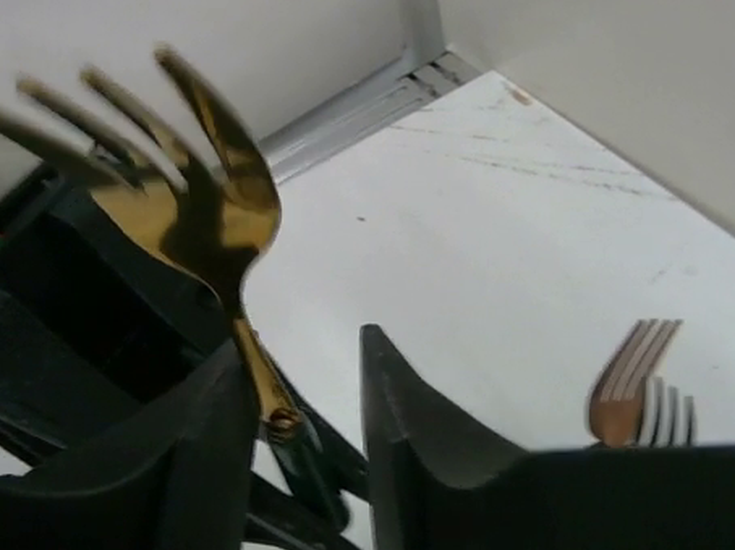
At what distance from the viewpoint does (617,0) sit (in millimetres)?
465

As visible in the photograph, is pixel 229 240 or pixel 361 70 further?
pixel 361 70

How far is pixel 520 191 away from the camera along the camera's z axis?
560mm

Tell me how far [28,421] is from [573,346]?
1.287 feet

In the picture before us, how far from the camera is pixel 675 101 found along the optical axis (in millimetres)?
471

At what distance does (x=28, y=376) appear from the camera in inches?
5.40

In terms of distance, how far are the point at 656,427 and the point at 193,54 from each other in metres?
0.56

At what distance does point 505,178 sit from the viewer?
0.57m

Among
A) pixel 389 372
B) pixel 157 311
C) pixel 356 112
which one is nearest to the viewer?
pixel 389 372

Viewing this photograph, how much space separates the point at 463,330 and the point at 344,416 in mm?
110

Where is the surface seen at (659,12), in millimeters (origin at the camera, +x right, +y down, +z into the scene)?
(198, -179, 437)

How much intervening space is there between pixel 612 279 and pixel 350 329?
203 millimetres

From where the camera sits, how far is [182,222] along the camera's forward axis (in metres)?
0.11

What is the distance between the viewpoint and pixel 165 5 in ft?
1.96

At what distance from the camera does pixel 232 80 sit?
0.69m

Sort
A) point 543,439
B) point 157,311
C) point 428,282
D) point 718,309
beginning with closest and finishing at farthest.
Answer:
1. point 157,311
2. point 543,439
3. point 718,309
4. point 428,282

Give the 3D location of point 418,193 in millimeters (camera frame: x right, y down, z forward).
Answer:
(46, -75, 585)

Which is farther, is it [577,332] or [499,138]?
[499,138]

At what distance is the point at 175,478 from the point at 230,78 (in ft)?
2.21

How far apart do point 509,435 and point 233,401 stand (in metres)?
0.36

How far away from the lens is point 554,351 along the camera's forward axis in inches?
18.22

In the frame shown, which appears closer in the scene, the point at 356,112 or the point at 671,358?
the point at 671,358

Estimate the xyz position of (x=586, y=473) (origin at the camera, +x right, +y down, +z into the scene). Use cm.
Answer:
(1.1, 1.0, 3.4)
